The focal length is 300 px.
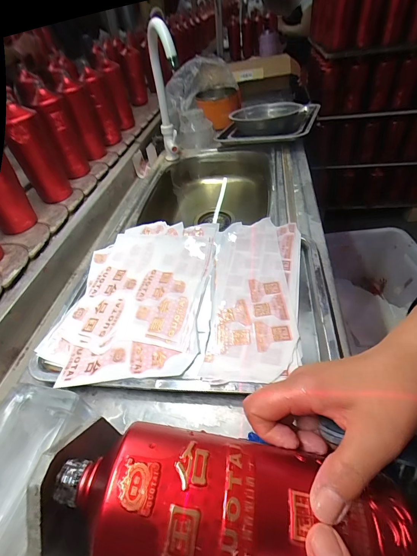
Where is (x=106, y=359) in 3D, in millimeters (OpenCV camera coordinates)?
(-132, 107, 389)

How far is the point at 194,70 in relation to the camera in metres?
0.973

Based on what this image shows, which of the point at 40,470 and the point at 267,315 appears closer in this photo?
the point at 40,470

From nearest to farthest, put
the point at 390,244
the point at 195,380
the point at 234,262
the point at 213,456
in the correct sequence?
the point at 213,456 < the point at 195,380 < the point at 234,262 < the point at 390,244

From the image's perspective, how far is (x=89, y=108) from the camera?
845 mm

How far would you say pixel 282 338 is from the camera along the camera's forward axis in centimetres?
37.5

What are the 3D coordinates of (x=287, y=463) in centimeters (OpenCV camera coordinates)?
(5.2, 12.2, 19.6)

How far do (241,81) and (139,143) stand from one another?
23.68 inches

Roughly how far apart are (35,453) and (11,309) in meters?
0.244

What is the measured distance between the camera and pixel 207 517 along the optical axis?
160 millimetres

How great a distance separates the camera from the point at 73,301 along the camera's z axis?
1.554 ft

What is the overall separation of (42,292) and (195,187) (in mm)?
483

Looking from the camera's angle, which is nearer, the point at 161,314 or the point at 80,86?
the point at 161,314

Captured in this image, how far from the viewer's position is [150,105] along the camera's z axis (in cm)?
122.7

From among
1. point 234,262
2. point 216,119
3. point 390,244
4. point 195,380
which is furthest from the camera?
point 390,244

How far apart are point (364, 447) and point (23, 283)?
50.9cm

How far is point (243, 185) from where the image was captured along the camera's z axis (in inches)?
31.64

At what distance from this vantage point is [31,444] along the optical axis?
287 mm

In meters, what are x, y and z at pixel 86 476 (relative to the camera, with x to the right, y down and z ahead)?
(-0.080, 0.130, 0.197)

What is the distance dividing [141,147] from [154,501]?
90.9cm

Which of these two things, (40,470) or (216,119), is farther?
(216,119)

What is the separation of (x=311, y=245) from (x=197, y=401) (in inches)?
11.79

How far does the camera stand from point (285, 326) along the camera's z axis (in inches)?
15.24
